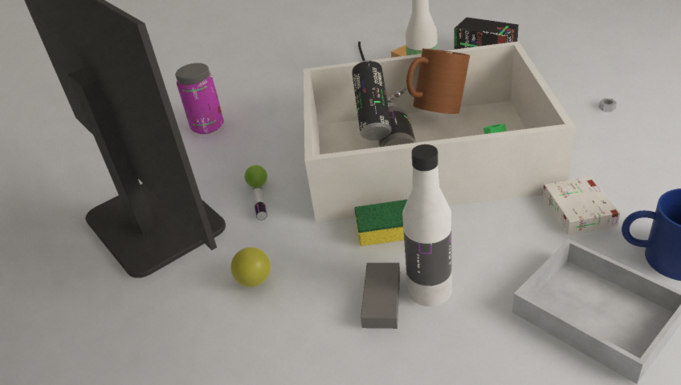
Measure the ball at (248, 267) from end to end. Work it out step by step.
Actual span ≈ 5.4 cm
Endpoints: (230, 267), (270, 267)
Span in pixels = 270 - 230 = 40 px
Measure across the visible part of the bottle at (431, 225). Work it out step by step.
Actual span ≈ 5.7 cm
Endpoints: (403, 225), (450, 225)
Span in pixels = 450 - 403 = 47 px
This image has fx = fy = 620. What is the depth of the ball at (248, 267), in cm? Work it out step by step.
Depth = focal length · actual span / span in pixels = 620 · 5.4 / 40 = 83.7 cm
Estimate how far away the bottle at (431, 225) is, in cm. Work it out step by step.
Depth = focal length · actual span / span in pixels = 620 · 5.7 / 47 = 75.2 cm
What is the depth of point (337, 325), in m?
0.822
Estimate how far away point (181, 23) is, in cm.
172.2
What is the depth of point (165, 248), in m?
0.968
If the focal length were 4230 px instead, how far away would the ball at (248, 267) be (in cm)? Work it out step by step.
Depth = focal length · actual span / span in pixels = 4230 · 5.4 / 40 = 571.0 cm
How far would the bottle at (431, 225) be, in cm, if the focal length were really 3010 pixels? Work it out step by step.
Depth = focal length · actual span / span in pixels = 3010 · 5.7 / 47 = 365.0 cm
